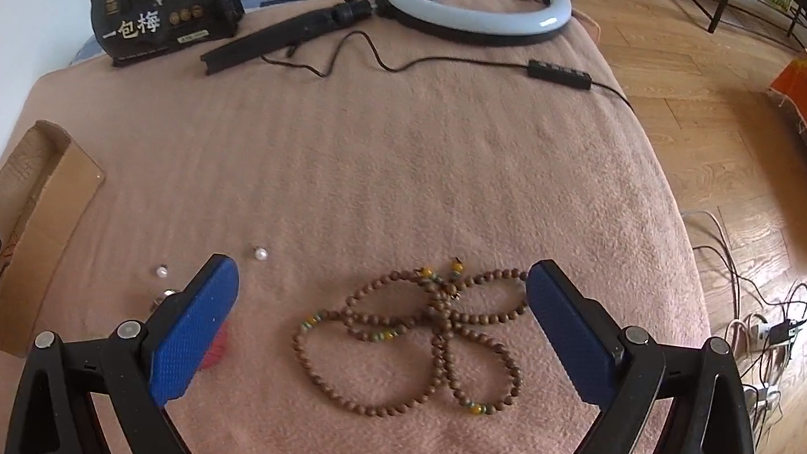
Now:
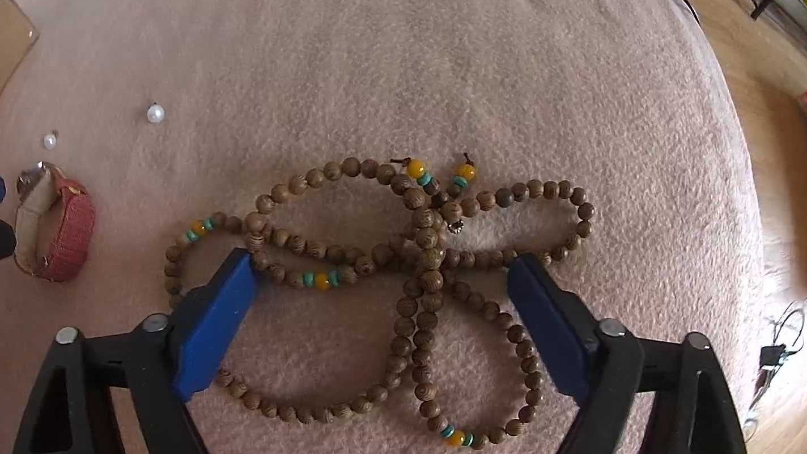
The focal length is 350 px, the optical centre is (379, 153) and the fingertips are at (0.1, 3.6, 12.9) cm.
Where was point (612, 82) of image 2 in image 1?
[545, 190]
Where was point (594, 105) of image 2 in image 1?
[532, 210]
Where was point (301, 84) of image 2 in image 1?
[356, 229]
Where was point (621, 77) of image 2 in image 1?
[551, 184]
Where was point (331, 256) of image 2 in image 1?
[392, 322]
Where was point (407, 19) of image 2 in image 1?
[411, 176]
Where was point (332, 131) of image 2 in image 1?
[381, 256]
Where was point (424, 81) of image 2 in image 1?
[428, 218]
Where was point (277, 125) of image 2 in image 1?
[348, 256]
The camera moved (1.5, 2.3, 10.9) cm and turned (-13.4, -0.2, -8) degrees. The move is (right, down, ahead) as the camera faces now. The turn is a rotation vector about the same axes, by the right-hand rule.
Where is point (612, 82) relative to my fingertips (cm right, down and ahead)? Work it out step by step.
Match in image 1: (545, 190)
Lens distortion: too large to triangulate
Depth: about 14.3 cm
Right of the camera: about 11.6 cm
Down from the camera: about -3.5 cm
From the fingertips = (right, down, depth) - fingertips = (11.6, -3.5, 14.3) - (0.1, 3.6, 12.9) = (11.5, -7.1, 1.4) cm
Would the fingertips close on that exact spot? no
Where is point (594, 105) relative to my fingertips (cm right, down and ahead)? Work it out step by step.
Match in image 1: (532, 210)
Lens distortion: too large to triangulate
Depth: about 13.8 cm
Right of the camera: about 9.9 cm
Down from the camera: about -2.2 cm
From the fingertips = (right, down, depth) - fingertips = (9.9, -2.2, 13.8) - (0.1, 3.6, 12.9) = (9.8, -5.8, 0.9) cm
Would the fingertips close on that exact spot? no
